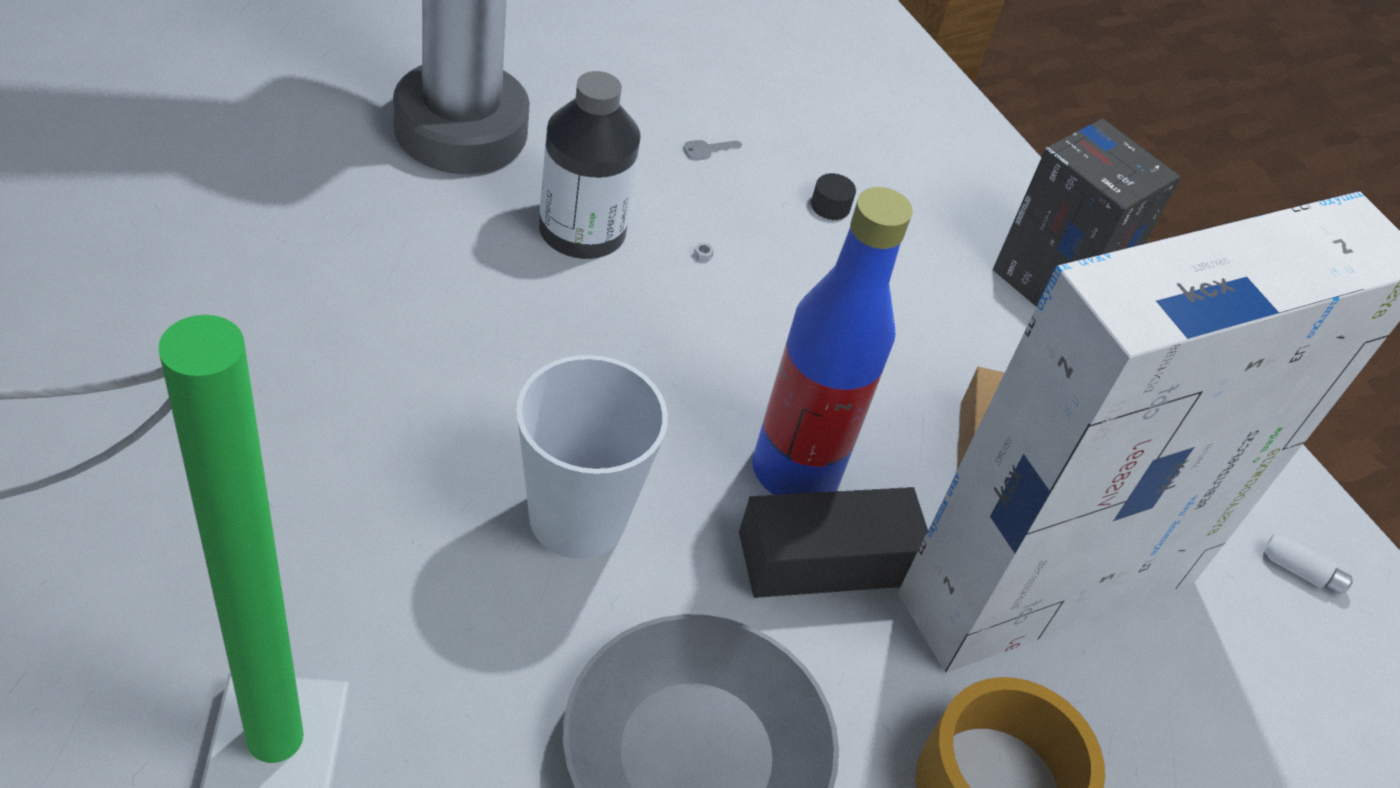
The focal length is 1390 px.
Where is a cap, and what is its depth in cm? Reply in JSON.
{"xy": [833, 196], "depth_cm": 105.6}
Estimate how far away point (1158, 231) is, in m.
2.388
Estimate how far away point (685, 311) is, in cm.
98.4
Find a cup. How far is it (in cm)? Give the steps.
Pixel: (592, 434)
Edge pixels: (585, 355), (608, 549)
Size in pixels = sqrt((608 - 585)**2 + (549 - 355)**2) = 195 px
Real size ~ 11.8 cm
Distance = focal length * real size / size in pixels = 1390 * 11.8 / 195 = 84.1 cm
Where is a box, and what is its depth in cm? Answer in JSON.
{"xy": [1149, 420], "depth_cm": 67.0}
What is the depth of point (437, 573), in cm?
81.9
